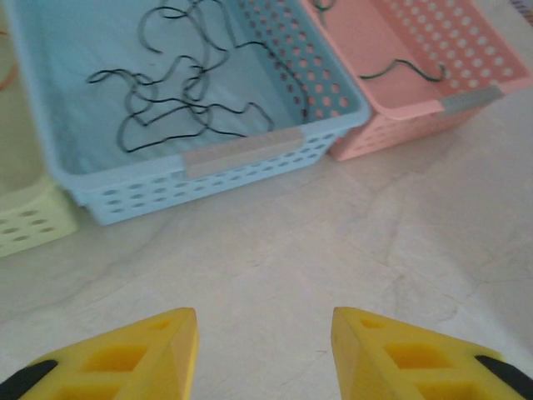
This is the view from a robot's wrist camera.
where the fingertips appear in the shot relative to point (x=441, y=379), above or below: above
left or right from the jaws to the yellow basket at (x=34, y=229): left
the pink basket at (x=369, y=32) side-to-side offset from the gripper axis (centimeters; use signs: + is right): 13.7
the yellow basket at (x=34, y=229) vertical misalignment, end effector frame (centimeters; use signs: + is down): 3.0
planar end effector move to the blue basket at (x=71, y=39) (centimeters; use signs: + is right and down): -17.5, -7.5
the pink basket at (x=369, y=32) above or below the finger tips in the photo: above
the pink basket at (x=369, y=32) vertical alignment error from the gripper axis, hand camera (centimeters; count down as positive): -8.4
